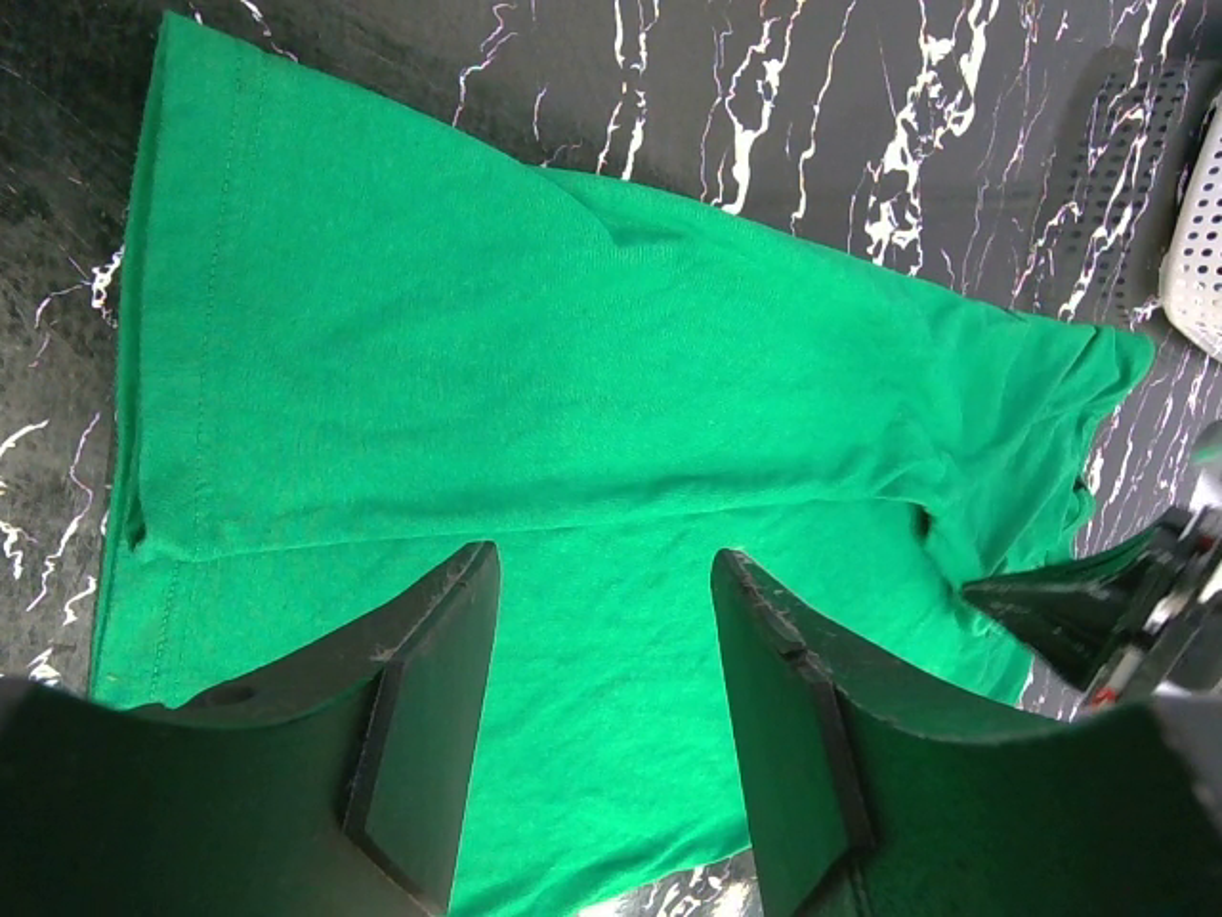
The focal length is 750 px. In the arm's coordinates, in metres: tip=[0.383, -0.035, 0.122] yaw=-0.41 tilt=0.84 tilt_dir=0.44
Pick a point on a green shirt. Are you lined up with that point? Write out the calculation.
Green shirt: at (573, 342)
Spot straight below the gripper: (401, 450)
Error right in the picture ≈ 0.062 m
Error up in the picture ≈ 0.030 m
Picture right, in the arm's axes = (cos(yaw), sin(yaw)) = (cos(-0.41), sin(-0.41)) = (0.917, -0.399)
Picture up, in the arm's axes = (-sin(yaw), cos(yaw)) = (0.399, 0.917)
Move = error right × picture right + error up × picture up = 0.062 × (0.917, -0.399) + 0.030 × (0.399, 0.917) = (0.069, 0.003) m
Target = tip + move = (0.383, -0.035) + (0.069, 0.003) = (0.452, -0.032) m
Length of the move = √(0.069² + 0.003²) = 0.069 m
Lined up (within 0.02 m)? 0.069 ≥ 0.02, so no
